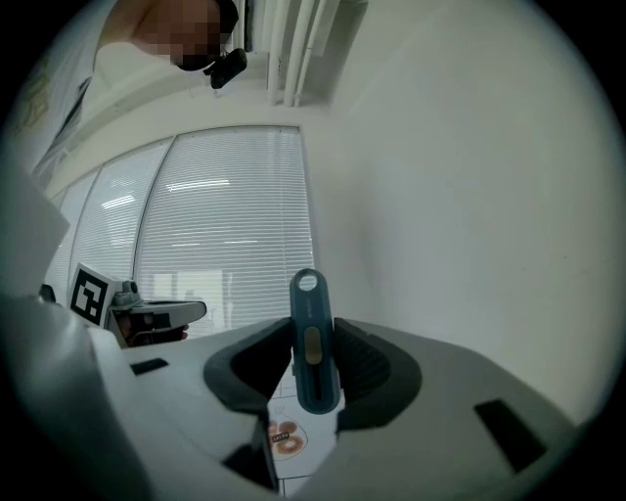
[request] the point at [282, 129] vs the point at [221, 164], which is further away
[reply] The point at [282, 129] is further away.
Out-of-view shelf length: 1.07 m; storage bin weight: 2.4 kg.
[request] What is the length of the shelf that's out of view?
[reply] 1.07 m
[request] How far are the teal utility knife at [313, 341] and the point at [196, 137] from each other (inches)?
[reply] It's about 58.5 inches.
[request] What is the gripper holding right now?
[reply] A teal utility knife
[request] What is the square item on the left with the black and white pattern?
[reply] A printed fiducial marker
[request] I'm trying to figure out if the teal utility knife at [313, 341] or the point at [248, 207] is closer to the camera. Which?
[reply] The teal utility knife at [313, 341].
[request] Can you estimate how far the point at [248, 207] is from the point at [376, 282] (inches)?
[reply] Around 31.0 inches.
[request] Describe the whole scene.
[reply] A gripper with dark jaws holds up a small teal cutter in a room with pale walls. Behind it are windows covered by blinds, and another device with a black and white marker is on the left. Part of a person with a blurred face is visible at the top, near some pipes.
